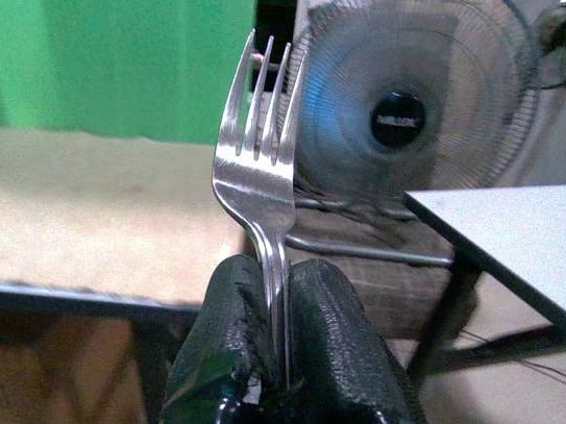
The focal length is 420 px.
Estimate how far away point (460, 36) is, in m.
0.711
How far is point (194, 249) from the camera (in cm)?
34.6
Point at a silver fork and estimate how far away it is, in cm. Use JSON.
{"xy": [253, 181], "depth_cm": 12.6}
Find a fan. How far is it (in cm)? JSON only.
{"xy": [420, 98], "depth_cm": 74.2}
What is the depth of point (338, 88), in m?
0.762
